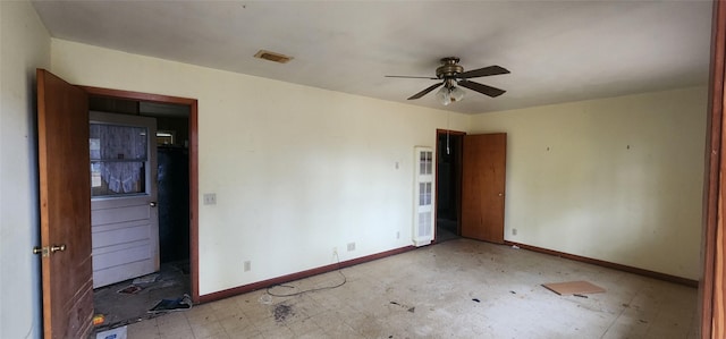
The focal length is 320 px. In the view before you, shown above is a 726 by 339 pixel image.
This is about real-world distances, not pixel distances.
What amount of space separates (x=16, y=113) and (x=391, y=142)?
152 inches

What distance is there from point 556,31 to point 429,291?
8.84 ft

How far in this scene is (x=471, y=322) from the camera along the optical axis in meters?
2.89

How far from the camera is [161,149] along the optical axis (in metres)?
4.33

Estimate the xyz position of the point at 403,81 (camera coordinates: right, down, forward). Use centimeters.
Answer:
(45, -98, 361)

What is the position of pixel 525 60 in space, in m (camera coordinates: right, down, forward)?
(1.43, -0.96, 2.85)

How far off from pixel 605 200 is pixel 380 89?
3438 millimetres

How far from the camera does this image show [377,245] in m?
4.71

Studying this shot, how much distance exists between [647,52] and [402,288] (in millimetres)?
3097

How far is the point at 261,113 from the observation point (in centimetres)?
353

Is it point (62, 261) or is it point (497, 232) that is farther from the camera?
point (497, 232)

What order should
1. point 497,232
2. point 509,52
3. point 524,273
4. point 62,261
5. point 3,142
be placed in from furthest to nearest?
1. point 497,232
2. point 524,273
3. point 509,52
4. point 62,261
5. point 3,142

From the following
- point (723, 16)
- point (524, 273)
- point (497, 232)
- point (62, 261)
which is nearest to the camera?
point (723, 16)

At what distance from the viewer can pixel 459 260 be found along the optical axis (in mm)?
4637

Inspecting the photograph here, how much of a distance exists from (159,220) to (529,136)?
561 centimetres

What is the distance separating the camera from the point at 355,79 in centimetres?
358

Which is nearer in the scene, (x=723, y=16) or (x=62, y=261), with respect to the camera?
(x=723, y=16)

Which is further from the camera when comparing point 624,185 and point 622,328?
point 624,185

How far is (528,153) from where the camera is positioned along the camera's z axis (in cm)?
526

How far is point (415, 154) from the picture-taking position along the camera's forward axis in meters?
5.11

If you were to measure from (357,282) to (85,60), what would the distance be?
3.30 meters

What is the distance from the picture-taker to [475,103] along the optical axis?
4.90 metres

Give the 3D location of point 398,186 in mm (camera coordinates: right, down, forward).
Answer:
(547, 261, 4973)
